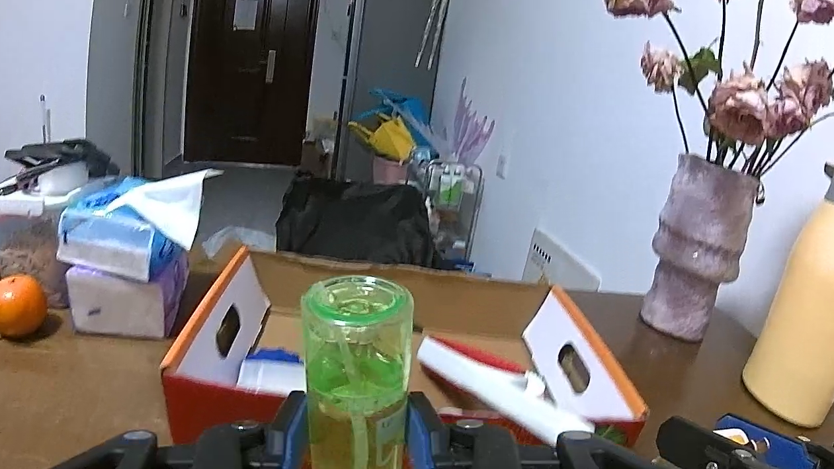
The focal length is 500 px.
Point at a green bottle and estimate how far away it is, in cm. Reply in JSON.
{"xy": [355, 319], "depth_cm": 12.3}
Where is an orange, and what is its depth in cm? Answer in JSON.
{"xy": [17, 307], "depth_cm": 38.5}
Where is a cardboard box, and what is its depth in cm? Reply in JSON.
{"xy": [249, 307], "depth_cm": 45.7}
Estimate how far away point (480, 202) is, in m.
2.075
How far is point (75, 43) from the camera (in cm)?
208.1
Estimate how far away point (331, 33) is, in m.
4.197
